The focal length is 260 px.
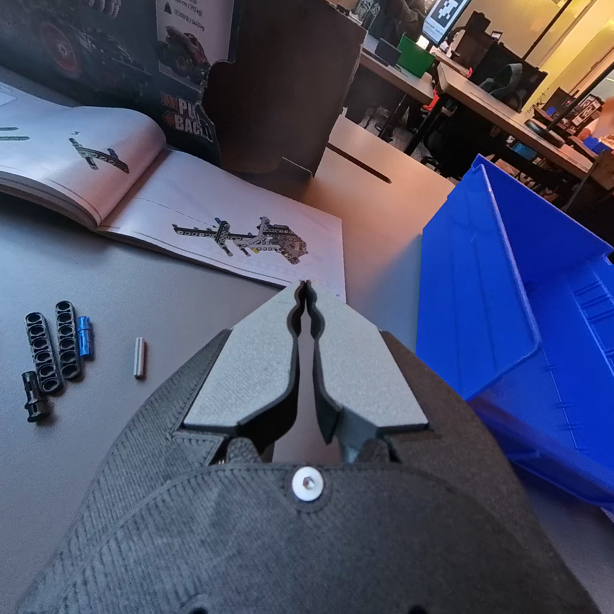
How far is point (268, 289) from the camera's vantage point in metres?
0.21

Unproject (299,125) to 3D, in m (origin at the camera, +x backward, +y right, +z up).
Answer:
(-0.275, -0.008, 0.194)

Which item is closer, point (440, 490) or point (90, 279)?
point (440, 490)

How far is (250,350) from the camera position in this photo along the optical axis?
86 millimetres

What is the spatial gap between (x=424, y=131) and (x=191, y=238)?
6.237 ft

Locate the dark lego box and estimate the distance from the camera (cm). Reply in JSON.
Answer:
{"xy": [99, 50], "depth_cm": 21.1}

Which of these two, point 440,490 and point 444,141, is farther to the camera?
point 444,141

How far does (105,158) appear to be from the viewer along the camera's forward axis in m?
0.18

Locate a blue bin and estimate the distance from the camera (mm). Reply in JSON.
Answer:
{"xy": [515, 315], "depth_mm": 143}

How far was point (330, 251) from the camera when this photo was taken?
0.867 feet

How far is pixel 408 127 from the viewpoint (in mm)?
3081

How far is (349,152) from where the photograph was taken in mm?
427

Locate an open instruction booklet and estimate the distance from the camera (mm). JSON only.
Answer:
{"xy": [232, 212], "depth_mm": 240}

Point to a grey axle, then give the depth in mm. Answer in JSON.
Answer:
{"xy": [138, 357], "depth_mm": 145}

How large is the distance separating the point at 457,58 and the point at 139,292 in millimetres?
4920

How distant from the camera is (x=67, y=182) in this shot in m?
0.16

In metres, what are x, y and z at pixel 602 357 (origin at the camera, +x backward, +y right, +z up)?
(-0.264, 0.303, -0.052)

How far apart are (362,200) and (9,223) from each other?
1.114ft

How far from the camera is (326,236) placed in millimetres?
276

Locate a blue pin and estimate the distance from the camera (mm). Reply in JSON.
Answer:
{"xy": [84, 335], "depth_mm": 140}

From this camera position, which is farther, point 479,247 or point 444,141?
point 444,141

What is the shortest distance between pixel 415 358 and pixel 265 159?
0.28 m
